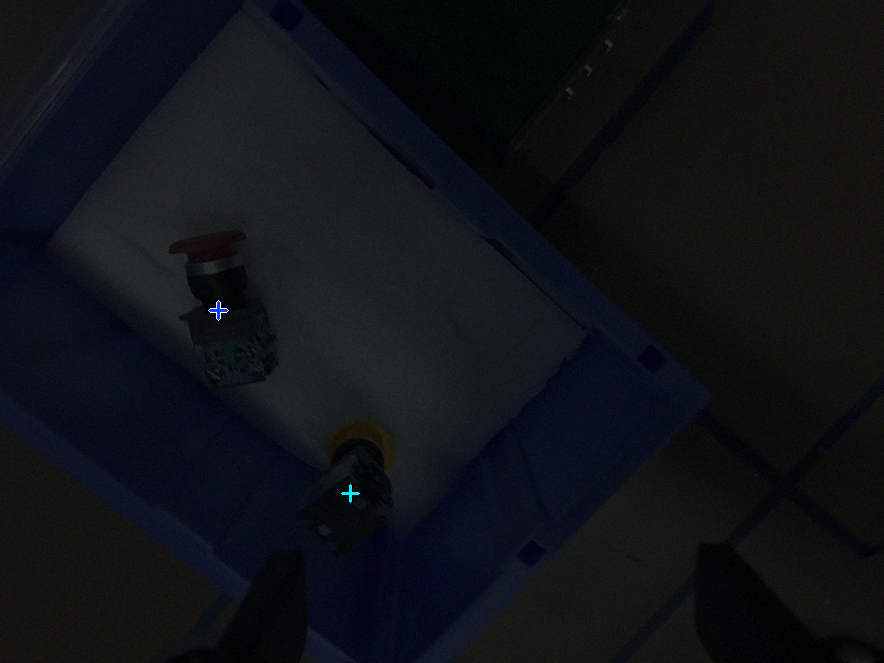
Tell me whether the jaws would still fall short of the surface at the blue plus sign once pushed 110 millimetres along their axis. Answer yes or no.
yes
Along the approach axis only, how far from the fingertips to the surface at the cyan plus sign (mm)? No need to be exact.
134 millimetres
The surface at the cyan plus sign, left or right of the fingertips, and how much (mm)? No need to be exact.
left: 58 millimetres
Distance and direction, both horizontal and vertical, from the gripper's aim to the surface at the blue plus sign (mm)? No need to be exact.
left: 131 millimetres and up: 50 millimetres
